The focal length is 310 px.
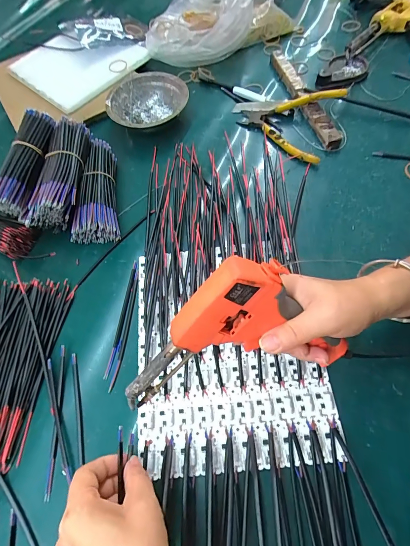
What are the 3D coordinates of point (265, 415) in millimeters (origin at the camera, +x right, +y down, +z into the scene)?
(60, 142, 310)

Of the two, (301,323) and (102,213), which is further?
(102,213)

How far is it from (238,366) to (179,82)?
0.429 m

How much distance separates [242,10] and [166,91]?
160mm

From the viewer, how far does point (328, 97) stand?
47.8cm

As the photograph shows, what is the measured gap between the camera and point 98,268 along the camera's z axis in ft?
1.317

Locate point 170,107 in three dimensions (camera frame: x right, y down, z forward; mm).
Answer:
(-56, -269, 508)

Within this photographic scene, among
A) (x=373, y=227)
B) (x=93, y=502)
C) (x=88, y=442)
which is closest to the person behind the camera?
(x=93, y=502)

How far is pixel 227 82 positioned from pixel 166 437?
57.1 centimetres

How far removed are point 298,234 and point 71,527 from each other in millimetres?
354

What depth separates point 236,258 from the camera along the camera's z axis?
22.5 cm

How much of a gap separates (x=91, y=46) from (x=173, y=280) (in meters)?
0.445

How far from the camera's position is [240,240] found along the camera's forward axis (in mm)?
402

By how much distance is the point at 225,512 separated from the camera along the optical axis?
10.94 inches

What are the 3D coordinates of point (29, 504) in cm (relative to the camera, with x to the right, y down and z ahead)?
(-16.6, 21.9, 29.5)

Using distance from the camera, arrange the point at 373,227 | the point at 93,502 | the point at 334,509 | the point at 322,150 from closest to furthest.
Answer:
1. the point at 93,502
2. the point at 334,509
3. the point at 373,227
4. the point at 322,150

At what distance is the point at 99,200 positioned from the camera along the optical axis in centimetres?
40.8

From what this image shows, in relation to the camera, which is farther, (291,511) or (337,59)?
(337,59)

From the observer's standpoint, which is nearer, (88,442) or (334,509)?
(334,509)

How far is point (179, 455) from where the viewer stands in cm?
30.1

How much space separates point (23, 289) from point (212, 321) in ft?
0.869

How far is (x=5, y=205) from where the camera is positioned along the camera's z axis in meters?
0.379

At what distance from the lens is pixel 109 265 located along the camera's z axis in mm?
402
